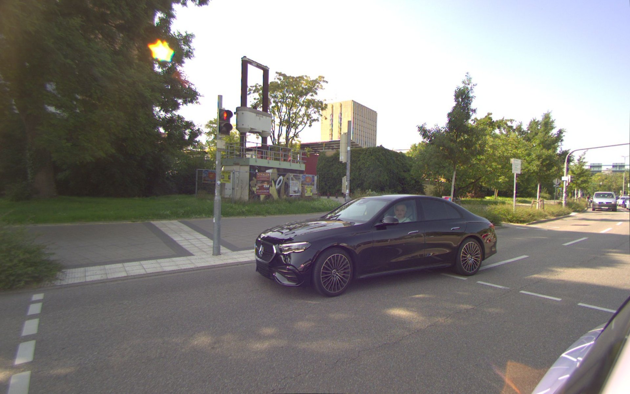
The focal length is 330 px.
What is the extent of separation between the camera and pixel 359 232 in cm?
497

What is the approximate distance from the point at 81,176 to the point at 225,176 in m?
11.3

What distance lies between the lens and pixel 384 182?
37.6 metres

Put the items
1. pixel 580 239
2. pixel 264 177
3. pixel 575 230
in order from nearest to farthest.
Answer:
pixel 580 239
pixel 575 230
pixel 264 177

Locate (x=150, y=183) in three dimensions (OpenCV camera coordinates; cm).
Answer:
(-1107, -65, 2243)

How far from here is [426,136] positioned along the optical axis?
536 inches

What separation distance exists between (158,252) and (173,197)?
14219mm

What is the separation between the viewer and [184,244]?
27.3ft

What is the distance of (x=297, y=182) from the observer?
19622 millimetres

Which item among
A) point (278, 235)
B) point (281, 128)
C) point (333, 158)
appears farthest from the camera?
point (281, 128)

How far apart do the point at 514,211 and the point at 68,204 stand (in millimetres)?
21550

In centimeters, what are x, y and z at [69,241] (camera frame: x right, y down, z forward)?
(-592, 113, 798)

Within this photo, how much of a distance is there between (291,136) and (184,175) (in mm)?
22302

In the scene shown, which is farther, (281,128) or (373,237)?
(281,128)

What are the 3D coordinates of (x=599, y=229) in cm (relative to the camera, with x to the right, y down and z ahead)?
(1241, 151, 1397)

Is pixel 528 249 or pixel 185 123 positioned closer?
pixel 528 249

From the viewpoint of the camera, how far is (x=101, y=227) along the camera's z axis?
9.77m

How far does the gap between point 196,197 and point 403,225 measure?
1521 centimetres

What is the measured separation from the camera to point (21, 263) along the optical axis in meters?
4.79

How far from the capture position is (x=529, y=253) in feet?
26.8

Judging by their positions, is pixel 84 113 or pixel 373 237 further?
pixel 84 113

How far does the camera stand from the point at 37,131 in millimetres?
10389

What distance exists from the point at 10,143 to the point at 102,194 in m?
6.17
